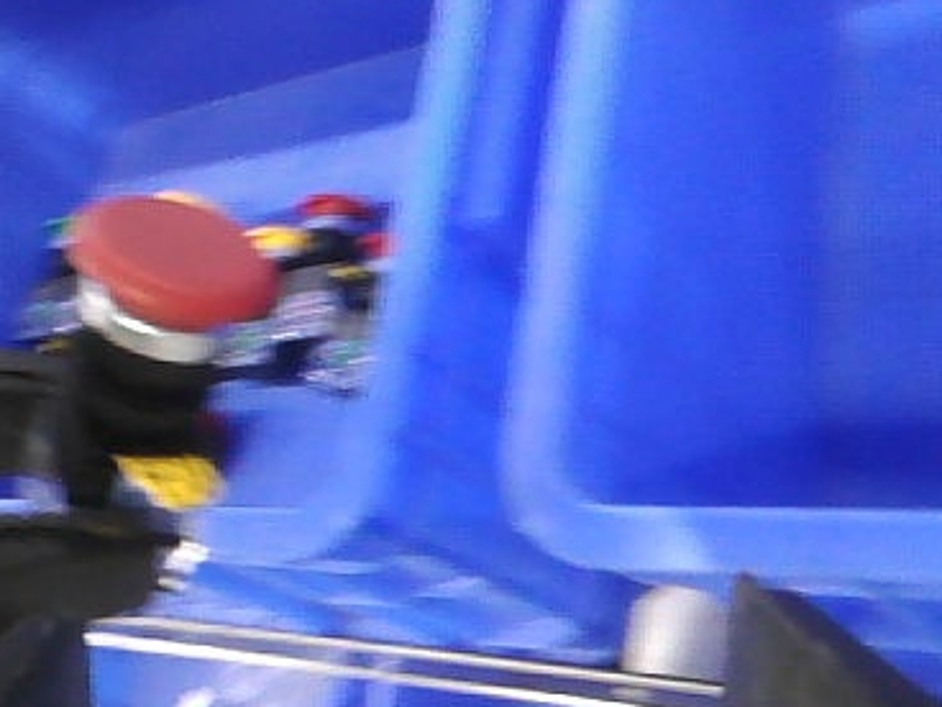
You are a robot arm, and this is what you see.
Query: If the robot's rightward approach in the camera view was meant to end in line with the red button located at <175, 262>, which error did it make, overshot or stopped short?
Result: Overshot
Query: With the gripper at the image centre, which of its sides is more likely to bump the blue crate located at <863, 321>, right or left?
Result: Right
